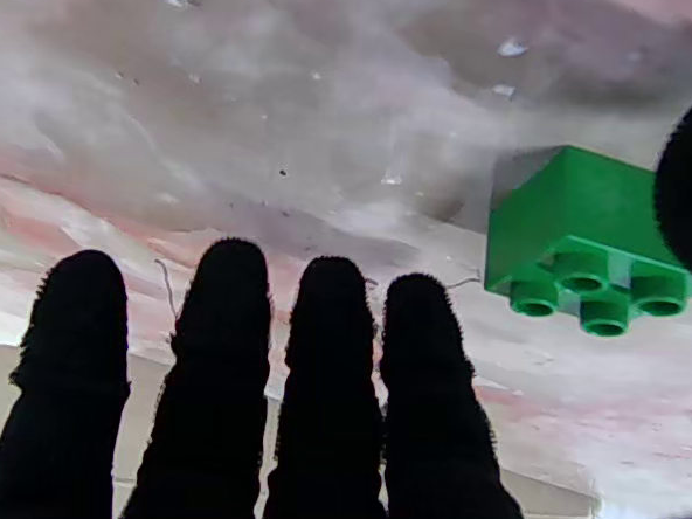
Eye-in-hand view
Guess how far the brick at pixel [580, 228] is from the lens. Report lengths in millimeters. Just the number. 116
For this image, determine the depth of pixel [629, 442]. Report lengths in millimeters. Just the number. 335
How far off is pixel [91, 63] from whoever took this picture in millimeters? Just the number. 128
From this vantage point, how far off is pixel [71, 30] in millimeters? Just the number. 120
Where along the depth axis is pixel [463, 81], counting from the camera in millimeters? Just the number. 113
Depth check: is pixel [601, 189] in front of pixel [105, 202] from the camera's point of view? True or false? True.
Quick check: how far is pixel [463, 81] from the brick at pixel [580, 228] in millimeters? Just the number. 33
